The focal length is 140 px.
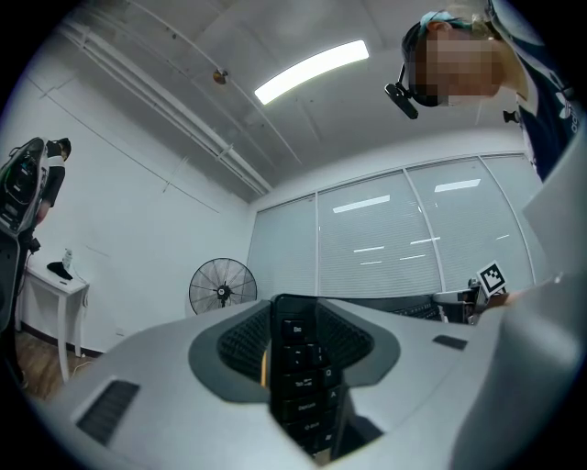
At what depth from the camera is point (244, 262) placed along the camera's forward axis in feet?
5.524

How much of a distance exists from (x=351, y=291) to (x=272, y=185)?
1.740m

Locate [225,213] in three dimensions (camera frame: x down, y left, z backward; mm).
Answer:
(-264, 833, -1546)

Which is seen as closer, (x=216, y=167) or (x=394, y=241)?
(x=394, y=241)

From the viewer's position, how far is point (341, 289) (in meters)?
1.021

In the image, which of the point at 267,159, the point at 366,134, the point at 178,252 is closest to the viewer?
the point at 178,252

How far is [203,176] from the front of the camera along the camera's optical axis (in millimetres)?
1327

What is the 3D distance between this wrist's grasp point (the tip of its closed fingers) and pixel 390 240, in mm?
1033

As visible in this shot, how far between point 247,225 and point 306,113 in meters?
1.789

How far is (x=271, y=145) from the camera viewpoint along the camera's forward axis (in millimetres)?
1890

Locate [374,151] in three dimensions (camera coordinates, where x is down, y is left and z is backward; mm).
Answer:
(-827, -789, -1137)

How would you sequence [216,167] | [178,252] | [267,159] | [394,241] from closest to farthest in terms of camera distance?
1. [394,241]
2. [178,252]
3. [216,167]
4. [267,159]

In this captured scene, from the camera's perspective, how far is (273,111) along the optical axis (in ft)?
4.123

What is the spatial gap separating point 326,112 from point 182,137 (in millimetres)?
1848

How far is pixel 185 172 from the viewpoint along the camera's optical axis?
1.144 m

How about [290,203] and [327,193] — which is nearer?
[327,193]

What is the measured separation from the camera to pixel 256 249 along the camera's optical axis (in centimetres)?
176.5

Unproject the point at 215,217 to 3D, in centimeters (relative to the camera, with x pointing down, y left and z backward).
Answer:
(-20.8, 88.9, -143.4)

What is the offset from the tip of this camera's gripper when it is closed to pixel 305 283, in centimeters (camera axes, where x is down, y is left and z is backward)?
(38.9, -9.5, -112.9)

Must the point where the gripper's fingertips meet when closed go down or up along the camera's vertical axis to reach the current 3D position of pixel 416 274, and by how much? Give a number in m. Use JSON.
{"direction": "down", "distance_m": 0.204}

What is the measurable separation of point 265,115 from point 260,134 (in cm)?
45.8

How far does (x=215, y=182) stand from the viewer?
145.9 centimetres

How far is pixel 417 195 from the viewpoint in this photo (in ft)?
2.638

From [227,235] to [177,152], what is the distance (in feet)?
3.503

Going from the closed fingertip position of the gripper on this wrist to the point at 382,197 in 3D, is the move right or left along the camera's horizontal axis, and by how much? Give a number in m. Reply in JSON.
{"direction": "right", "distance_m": 0.702}

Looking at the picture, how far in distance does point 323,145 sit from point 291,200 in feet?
2.865

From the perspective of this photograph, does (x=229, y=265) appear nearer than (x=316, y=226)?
Yes
